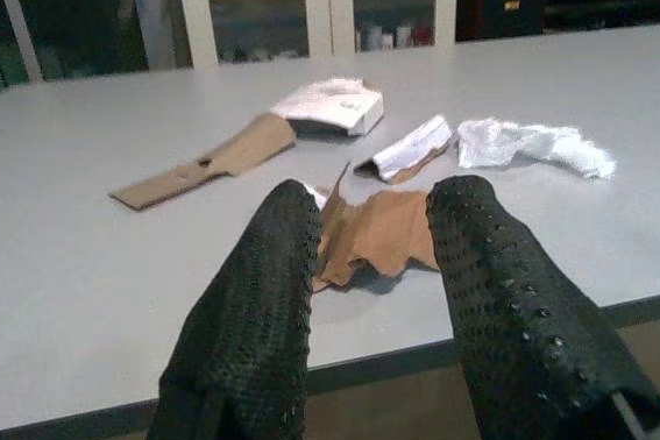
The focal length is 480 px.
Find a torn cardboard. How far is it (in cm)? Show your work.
Pixel: (267, 136)
Edges: (130, 207), (288, 124)
Size in the image = √((288 - 130)² + (207 - 124)²) = 178 px
Real size ≈ 15.7 cm
Distance from the camera = focal length · real size / size in the image = 480 · 15.7 / 178 = 42.3 cm
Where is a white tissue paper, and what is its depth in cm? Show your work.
Pixel: (491, 142)
Edges: (460, 141), (609, 153)
Size in the image = √((609 - 460)² + (153 - 141)²) = 149 px
Real size ≈ 11.3 cm
Distance from the camera = focal length · real size / size in the image = 480 · 11.3 / 149 = 36.4 cm
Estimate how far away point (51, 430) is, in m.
0.19
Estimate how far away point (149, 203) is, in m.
0.35
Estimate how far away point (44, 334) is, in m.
0.23
